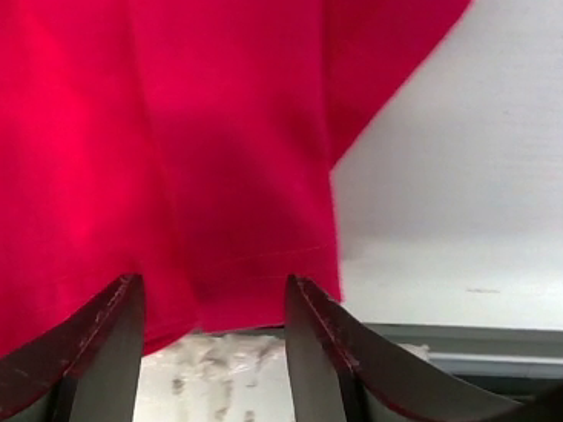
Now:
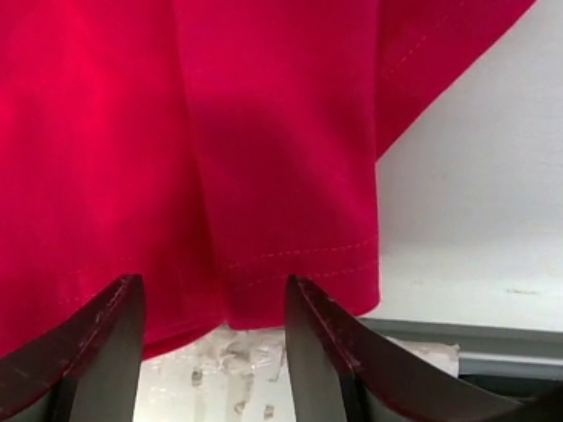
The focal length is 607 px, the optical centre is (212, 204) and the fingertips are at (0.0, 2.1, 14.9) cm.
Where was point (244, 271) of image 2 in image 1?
[212, 277]
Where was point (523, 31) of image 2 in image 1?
[460, 43]
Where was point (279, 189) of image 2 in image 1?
[237, 197]
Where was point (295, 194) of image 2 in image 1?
[251, 200]
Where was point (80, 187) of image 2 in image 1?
[55, 201]
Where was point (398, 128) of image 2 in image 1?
[348, 137]
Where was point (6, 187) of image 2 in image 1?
out of view
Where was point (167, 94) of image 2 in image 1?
[133, 112]
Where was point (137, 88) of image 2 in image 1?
[103, 108]
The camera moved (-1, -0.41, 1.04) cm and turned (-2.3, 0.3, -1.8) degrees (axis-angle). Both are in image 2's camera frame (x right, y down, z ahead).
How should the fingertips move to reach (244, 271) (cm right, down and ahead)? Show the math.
In image 1: (212, 277)
Lens distortion: small
Without the rotation = (212, 277) rotated by (2.3, -0.3, 1.8) degrees = (207, 252)
Shift in x = 207 - 244 = -37 px
Pixels from centre = 207 - 212 = -5 px
Depth = (focal length × move right - pixels from centre × move ahead) / shift = (607 × (-1) - (-5) × 1.04) / (-37) = (-607 - (-5.2)) / (-37) = -601.8 / (-37) = 16.3 cm
Right of the camera = (x - centre x) × depth / focal length = (244 - 212) × 16.3 / 607 = 0.9 cm
Down from the camera = (y - centre y) × depth / focal length = (271 - 204) × 16.3 / 607 = 1.8 cm
From the fingertips = (right, down, depth) - fingertips = (0.9, 1.8, 16.3) - (0.0, 2.1, 14.9) = (0.9, -0.3, 1.4) cm
Is that point where the fingertips would close? maybe
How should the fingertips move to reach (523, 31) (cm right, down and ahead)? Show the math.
In image 1: (460, 43)
Lens distortion: small
Without the rotation = (460, 43) rotated by (2.3, -0.3, 1.8) degrees = (464, 25)
Shift in x = 464 - 523 = -59 px
Pixels from centre = 464 - 212 = 252 px
Depth = (focal length × move right - pixels from centre × move ahead) / shift = (607 × (-1) - 252 × 1.04) / (-59) = (-607 - 262.08) / (-59) = -869.08 / (-59) = 14.7 cm
Right of the camera = (x - centre x) × depth / focal length = (523 - 212) × 14.7 / 607 = 7.5 cm
Down from the camera = (y - centre y) × depth / focal length = (31 - 204) × 14.7 / 607 = -4.2 cm
From the fingertips = (right, down, depth) - fingertips = (7.5, -4.2, 14.7) - (0.0, 2.1, 14.9) = (7.5, -6.3, -0.2) cm
Is that point where the fingertips would close? no
